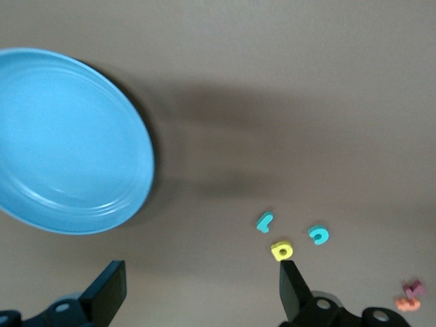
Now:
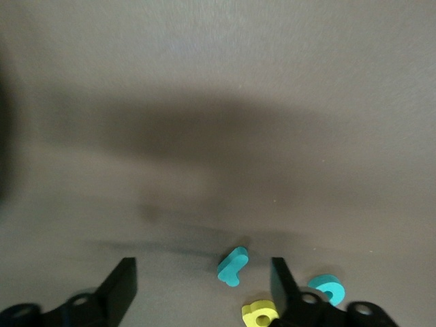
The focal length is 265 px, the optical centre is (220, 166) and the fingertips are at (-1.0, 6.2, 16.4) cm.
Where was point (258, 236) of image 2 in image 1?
[277, 205]
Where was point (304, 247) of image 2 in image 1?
[303, 209]
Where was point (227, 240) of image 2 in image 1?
[260, 208]
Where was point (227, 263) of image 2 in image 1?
[261, 220]
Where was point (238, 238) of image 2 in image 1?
[266, 207]
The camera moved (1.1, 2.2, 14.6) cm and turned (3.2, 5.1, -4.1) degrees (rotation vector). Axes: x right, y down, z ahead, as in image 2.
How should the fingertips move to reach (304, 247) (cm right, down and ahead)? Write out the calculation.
In image 1: (303, 209)
Lens distortion: small
Without the rotation = (303, 209) rotated by (-3.2, -5.1, 4.1) degrees = (275, 228)
Shift in x = 275 - 304 = -29 px
Pixels from centre = 275 - 220 = 55 px
Depth = (focal length * move right - pixels from centre * move ahead) / shift = (265 * 1.1 - 55 * 14.6) / (-29) = (291.5 - 803) / (-29) = -511.5 / (-29) = 17.6 cm
Right of the camera = (x - centre x) * depth / focal length = (304 - 220) * 17.6 / 265 = 5.6 cm
Down from the camera = (y - centre y) * depth / focal length = (247 - 166) * 17.6 / 265 = 5.4 cm
Offset = (right, down, depth) - fingertips = (5.6, 5.4, 17.6) - (-1.0, 6.2, 16.4) = (6.6, -0.8, 1.2) cm
Between the fingers? no
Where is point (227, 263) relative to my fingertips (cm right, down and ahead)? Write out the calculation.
In image 1: (261, 220)
Lens distortion: small
Without the rotation = (261, 220) rotated by (-3.2, -5.1, 4.1) degrees = (233, 237)
Shift in y = 237 - 263 = -26 px
Pixels from centre = 237 - 166 = 71 px
Depth = (focal length * move down - pixels from centre * move ahead) / shift = (265 * 2.2 - 71 * 14.6) / (-26) = (583 - 1036.6) / (-26) = -453.6 / (-26) = 17.4 cm
Right of the camera = (x - centre x) * depth / focal length = (227 - 220) * 17.4 / 265 = 0.5 cm
Down from the camera = (y - centre y) * depth / focal length = (263 - 166) * 17.4 / 265 = 6.4 cm
Offset = (right, down, depth) - fingertips = (0.5, 6.4, 17.4) - (-1.0, 6.2, 16.4) = (1.5, 0.2, 1.0) cm
Between the fingers? maybe
